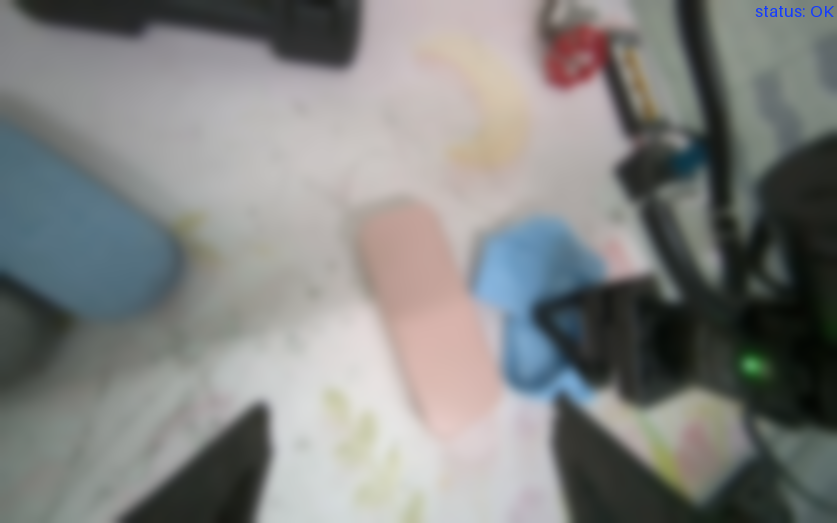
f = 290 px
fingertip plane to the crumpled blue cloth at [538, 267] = 183 mm
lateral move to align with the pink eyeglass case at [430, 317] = right 13 mm
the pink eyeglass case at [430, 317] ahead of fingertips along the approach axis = 118 mm
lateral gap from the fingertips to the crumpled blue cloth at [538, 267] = right 119 mm
